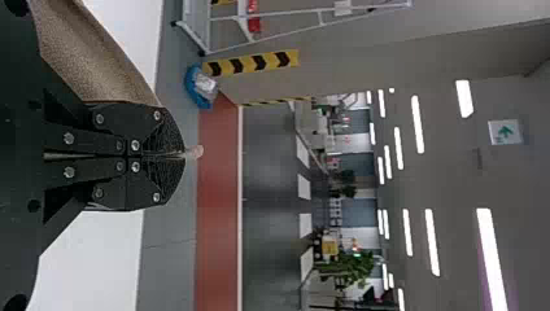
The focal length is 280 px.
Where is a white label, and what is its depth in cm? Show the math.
Pixel: (505, 132)
Edge pixels: (504, 121), (506, 144)
Apparent size = √((506 − 504)² + (144 − 121)²) = 23 px
Physical size ≈ 21.1 cm
Distance from the camera = focal length × physical size / apparent size = 280 × 21.1 / 23 = 256.9 cm
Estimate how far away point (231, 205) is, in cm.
277.7
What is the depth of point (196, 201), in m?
2.134
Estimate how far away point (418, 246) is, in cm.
669.7
